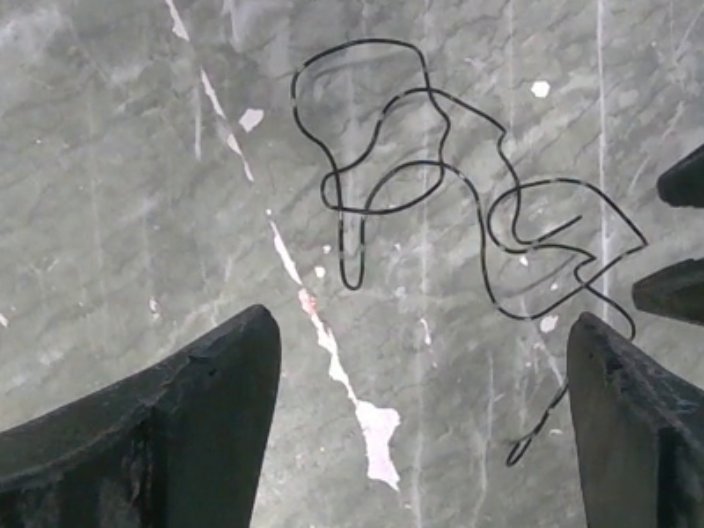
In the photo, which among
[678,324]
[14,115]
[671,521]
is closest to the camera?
[671,521]

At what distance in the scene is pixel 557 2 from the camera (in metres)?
0.288

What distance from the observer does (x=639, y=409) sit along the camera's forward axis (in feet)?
0.297

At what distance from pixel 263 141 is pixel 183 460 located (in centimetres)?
18.7

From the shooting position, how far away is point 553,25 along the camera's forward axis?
0.289 meters

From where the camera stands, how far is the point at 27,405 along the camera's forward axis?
272 millimetres

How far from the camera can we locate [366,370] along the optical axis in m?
0.294

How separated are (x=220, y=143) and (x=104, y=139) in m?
0.037

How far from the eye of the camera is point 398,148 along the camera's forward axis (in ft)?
0.933

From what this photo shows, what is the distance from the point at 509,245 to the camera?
29.8 cm

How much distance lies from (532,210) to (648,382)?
20.4cm

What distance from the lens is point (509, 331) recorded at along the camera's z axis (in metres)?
0.303

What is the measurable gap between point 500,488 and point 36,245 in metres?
0.198

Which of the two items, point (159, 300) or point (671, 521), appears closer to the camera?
point (671, 521)

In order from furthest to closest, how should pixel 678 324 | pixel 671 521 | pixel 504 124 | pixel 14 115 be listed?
pixel 678 324, pixel 504 124, pixel 14 115, pixel 671 521

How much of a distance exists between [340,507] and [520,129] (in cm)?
16.3

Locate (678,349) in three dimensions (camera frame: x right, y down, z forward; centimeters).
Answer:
(14.4, 3.8, 32.0)

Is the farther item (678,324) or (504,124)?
(678,324)

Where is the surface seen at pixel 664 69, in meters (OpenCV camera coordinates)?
(0.131, -0.081, 0.301)

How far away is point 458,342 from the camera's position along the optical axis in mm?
299

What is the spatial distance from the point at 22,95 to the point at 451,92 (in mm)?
147

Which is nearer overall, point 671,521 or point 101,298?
point 671,521

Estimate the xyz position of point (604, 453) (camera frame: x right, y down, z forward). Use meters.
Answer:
(0.037, 0.028, 0.108)
